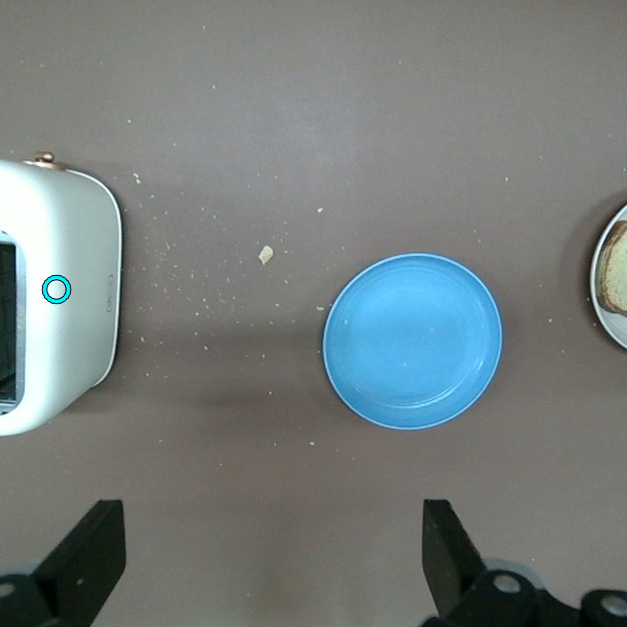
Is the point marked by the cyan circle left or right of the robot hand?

left

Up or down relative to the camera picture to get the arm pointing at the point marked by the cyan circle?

up

